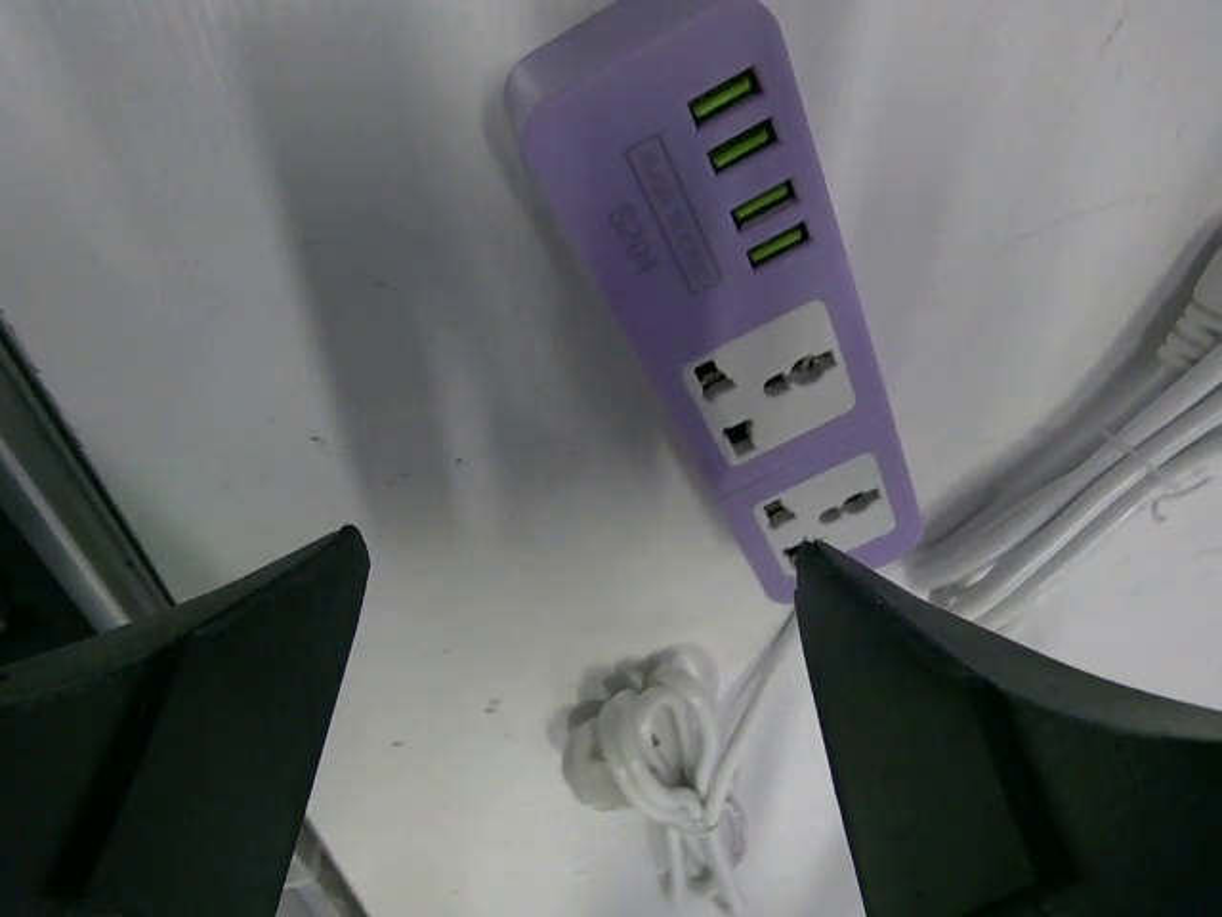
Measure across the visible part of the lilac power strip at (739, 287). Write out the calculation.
True size ≈ 4.7 cm
Opposite edges: (624, 328), (844, 251)
Size in pixels = √((844 - 624)² + (328 - 251)²) = 233 px
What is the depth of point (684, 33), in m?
0.120
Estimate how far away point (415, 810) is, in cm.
32.0
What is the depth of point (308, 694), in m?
0.122
